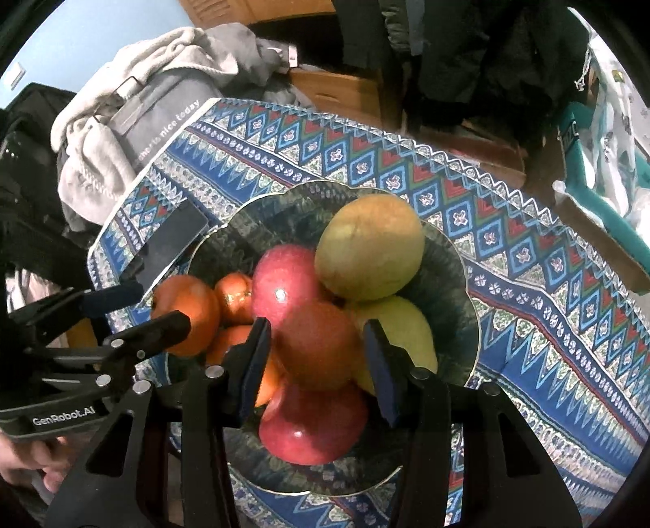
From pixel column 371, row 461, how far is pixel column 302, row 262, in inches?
6.5 in

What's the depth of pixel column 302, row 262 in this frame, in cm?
16.9 cm

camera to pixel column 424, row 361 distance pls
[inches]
5.1 in

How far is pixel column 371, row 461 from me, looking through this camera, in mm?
146 mm

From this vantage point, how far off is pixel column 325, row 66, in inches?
24.6 in

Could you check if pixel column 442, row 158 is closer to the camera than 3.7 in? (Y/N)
N

